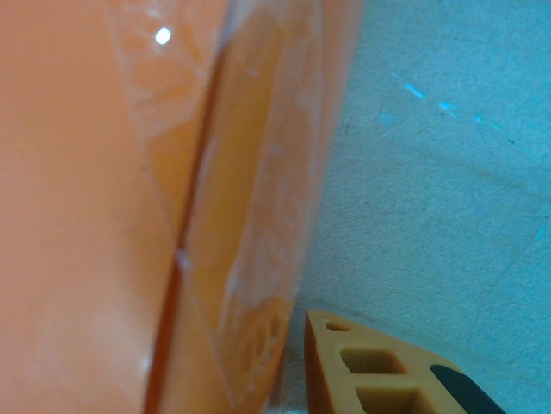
Answer this for the image: the spot at (440, 255) closer to the camera than the spot at (407, 356)? Answer: Nope
what's the real distance the spot at (455, 119) to the spot at (407, 356)
I need it in centimeters. Answer: 6.1cm
how about the spot at (488, 250), is it farther than 4cm from the camera Answer: Yep
Depth reading at the spot at (374, 56)? I need it in centimeters. Answer: 9.3cm
How far is the spot at (435, 295) from where the picture was taken? I need it in centimeters. Answer: 9.2cm
Compute the depth of the spot at (405, 276) in camera coordinates. I need it in centimeters. Answer: 9.3cm
In this picture, how far from the camera is the spot at (455, 119)? I need it in centimeters. Answer: 9.0cm
